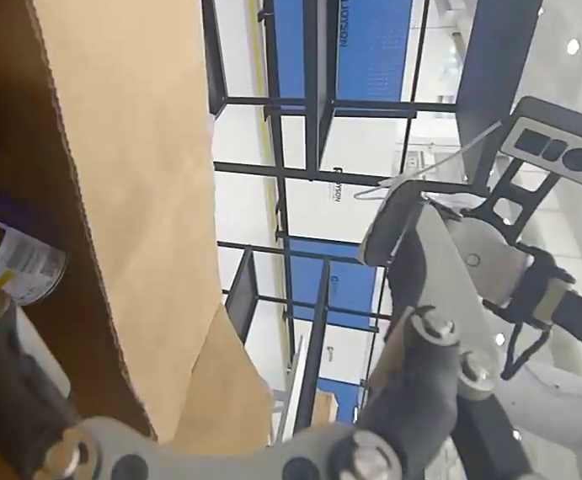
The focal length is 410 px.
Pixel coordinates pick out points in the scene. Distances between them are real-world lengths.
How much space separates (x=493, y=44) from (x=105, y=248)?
892 mm

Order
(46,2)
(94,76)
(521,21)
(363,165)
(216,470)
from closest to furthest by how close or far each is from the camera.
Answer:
1. (216,470)
2. (46,2)
3. (94,76)
4. (521,21)
5. (363,165)

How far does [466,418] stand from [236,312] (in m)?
1.640

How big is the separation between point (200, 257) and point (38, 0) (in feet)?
0.540

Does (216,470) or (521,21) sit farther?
(521,21)

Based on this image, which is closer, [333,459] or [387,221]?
[333,459]

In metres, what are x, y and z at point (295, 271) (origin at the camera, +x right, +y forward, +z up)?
(0.034, 4.016, -0.299)

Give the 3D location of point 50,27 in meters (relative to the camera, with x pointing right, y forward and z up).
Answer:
(-0.062, 0.091, 0.056)

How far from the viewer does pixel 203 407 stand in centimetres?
26.4

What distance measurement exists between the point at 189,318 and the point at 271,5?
9.632ft

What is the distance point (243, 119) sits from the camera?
281.8cm

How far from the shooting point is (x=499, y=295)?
0.927ft

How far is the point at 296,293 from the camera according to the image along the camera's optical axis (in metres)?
4.104

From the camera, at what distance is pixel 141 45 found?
136mm

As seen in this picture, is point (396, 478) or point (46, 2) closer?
point (396, 478)

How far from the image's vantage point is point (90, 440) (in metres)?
0.060

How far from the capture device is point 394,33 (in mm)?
2683

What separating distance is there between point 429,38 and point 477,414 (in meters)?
3.473

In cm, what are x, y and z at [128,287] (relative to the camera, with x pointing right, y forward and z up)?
(-6.5, 15.7, -2.0)

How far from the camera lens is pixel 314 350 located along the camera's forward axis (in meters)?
1.661

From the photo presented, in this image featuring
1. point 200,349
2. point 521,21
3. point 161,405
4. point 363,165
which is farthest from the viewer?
point 363,165

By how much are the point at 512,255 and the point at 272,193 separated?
347.6 centimetres

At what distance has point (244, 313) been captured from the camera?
1.807m
